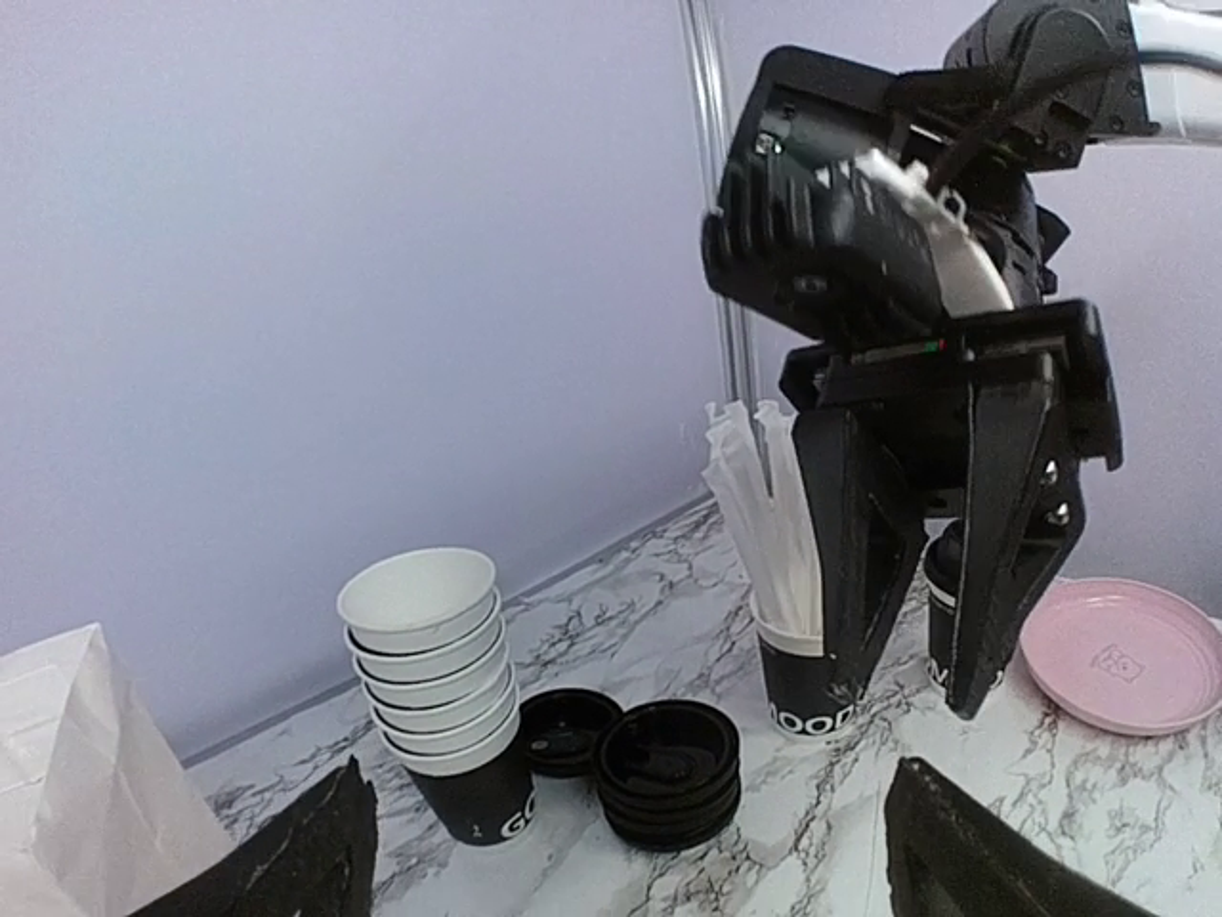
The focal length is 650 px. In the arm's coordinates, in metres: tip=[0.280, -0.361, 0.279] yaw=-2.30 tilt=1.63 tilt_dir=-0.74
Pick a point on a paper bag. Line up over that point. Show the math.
Paper bag: at (107, 826)
Spot straight below the gripper: below the image
Gap right in the image ≈ -0.134 m
Gap up in the image ≈ 0.002 m
Image right, in the arm's axes = (cos(yaw), sin(yaw)) = (cos(-2.30), sin(-2.30)) = (-0.666, -0.746)
Image up, in the arm's axes = (-sin(yaw), cos(yaw)) = (0.746, -0.666)
Move = gap right × image right + gap up × image up = -0.134 × (-0.666, -0.746) + 0.002 × (0.746, -0.666) = (0.091, 0.099) m
New position = tip + move = (0.280, -0.361) + (0.091, 0.099) = (0.371, -0.262) m
Distance to move = √(0.091² + 0.099²) = 0.134 m
Lined up before the move (within 0.02 m)? 0.134 ≥ 0.02, so no
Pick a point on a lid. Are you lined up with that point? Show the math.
Lid: at (566, 721)
Spot straight below the gripper: below the image
Gap right in the image ≈ -0.077 m
Gap up in the image ≈ 0.308 m
Image right, in the arm's axes = (cos(yaw), sin(yaw)) = (cos(-2.30), sin(-2.30)) = (-0.666, -0.746)
Image up, in the arm's axes = (-sin(yaw), cos(yaw)) = (0.746, -0.666)
Move = gap right × image right + gap up × image up = -0.077 × (-0.666, -0.746) + 0.308 × (0.746, -0.666) = (0.281, -0.148) m
New position = tip + move = (0.280, -0.361) + (0.281, -0.148) = (0.561, -0.509) m
Distance to move = √(0.281² + (-0.148)²) = 0.318 m
Lined up (within 0.02 m)? 0.318 ≥ 0.02, so no
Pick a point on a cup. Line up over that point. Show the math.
Cup: at (478, 788)
Spot straight below the gripper: below the image
Gap right in the image ≈ -0.108 m
Gap up in the image ≈ 0.179 m
Image right, in the arm's axes = (cos(yaw), sin(yaw)) = (cos(-2.30), sin(-2.30)) = (-0.666, -0.746)
Image up, in the arm's axes = (-sin(yaw), cos(yaw)) = (0.746, -0.666)
Move = gap right × image right + gap up × image up = -0.108 × (-0.666, -0.746) + 0.179 × (0.746, -0.666) = (0.205, -0.039) m
New position = tip + move = (0.280, -0.361) + (0.205, -0.039) = (0.485, -0.400) m
Distance to move = √(0.205² + (-0.039)²) = 0.209 m
Lined up before the move (within 0.02 m)? 0.209 ≥ 0.02, so no
